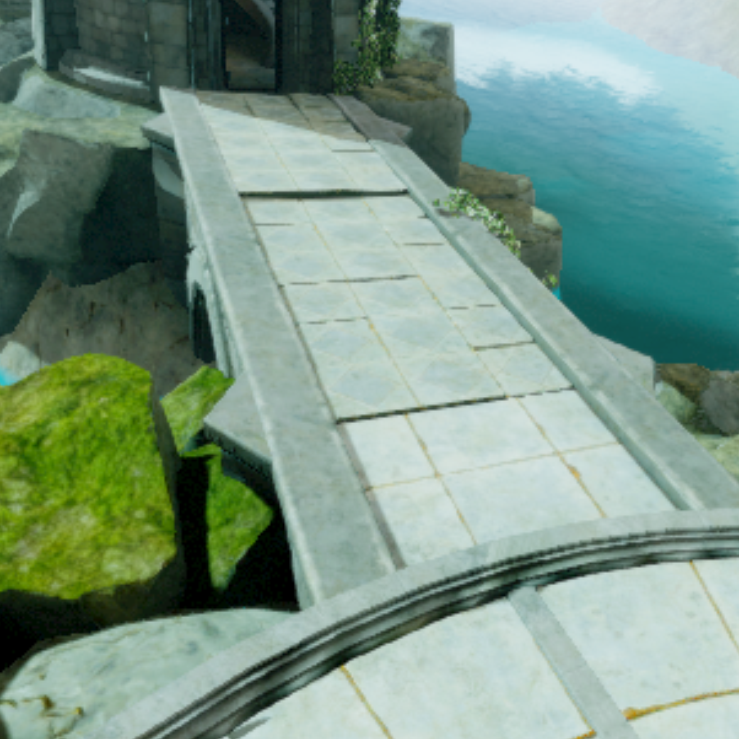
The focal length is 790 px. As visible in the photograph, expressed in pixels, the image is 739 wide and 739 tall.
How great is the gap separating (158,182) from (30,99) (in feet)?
17.5

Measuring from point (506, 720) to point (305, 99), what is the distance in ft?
50.6

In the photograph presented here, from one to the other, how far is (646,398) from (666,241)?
35.7 meters

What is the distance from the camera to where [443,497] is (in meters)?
7.27

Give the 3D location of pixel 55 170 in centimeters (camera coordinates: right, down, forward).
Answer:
(-567, -374, 1608)

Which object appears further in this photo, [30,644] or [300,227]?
[300,227]

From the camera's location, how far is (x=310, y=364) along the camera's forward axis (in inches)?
342

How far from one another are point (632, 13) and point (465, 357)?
234ft

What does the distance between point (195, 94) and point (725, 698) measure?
15.5 meters

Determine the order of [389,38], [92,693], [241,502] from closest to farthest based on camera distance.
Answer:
[92,693]
[241,502]
[389,38]

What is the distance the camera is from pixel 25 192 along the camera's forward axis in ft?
54.4

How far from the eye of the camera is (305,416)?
7877 millimetres

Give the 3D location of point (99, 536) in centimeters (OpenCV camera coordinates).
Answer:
(-224, 144, 741)

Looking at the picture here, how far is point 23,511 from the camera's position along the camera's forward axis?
751 cm

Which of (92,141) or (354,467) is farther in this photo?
(92,141)

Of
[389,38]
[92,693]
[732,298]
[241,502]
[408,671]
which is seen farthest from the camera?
[732,298]

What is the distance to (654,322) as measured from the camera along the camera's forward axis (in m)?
35.7

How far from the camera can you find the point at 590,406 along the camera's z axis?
28.1ft

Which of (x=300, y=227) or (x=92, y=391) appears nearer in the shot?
(x=92, y=391)

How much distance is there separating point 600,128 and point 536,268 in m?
38.3

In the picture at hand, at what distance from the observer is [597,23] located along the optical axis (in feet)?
229

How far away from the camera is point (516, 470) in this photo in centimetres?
761

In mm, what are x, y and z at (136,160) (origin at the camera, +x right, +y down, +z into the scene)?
(-4233, -3975, 15989)
